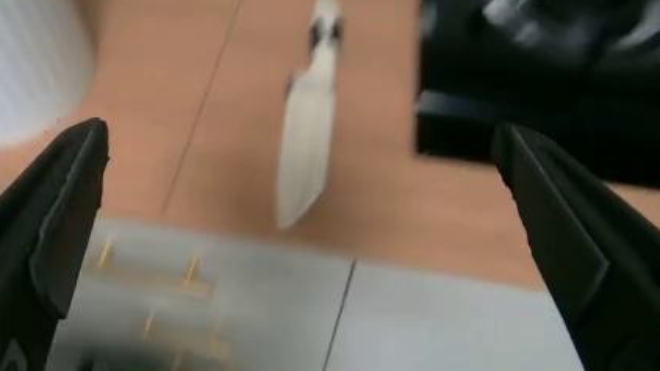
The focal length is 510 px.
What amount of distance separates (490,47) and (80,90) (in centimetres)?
39.0

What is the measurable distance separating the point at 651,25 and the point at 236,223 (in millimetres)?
449

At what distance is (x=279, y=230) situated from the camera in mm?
390

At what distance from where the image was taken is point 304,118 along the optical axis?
0.43 meters

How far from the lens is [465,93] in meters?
0.48

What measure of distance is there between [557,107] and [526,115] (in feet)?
0.10

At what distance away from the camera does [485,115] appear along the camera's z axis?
0.47 metres

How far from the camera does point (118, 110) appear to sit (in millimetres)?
437

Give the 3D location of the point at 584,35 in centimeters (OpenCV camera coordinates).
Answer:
(24.5, -14.7, 51.9)

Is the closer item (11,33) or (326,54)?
(11,33)

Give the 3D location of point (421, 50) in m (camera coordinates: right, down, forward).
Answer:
(0.087, -0.132, 0.503)

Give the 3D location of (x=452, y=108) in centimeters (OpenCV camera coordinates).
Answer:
(10.7, -6.9, 46.7)

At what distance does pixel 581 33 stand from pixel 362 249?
0.32 m

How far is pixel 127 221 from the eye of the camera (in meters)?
0.38

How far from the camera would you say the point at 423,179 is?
0.43m

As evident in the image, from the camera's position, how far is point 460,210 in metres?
0.41

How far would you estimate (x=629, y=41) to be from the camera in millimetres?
521

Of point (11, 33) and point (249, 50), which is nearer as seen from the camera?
point (11, 33)

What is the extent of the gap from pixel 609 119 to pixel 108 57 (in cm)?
46.3

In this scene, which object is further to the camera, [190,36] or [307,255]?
[190,36]

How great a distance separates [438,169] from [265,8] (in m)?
0.25
